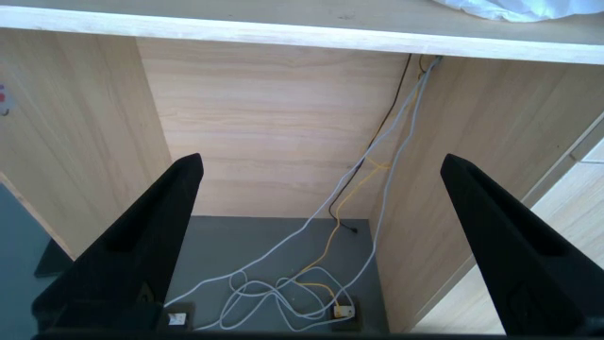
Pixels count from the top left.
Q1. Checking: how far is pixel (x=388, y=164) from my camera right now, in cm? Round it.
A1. 110 cm from the camera.

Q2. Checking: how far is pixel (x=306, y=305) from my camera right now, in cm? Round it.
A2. 110 cm from the camera.

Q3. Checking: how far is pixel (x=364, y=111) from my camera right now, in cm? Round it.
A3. 95 cm from the camera.

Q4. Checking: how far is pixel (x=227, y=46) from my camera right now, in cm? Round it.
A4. 79 cm from the camera.

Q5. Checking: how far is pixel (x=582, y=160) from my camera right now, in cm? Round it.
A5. 43 cm from the camera.

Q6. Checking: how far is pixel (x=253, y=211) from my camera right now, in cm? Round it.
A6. 127 cm from the camera.

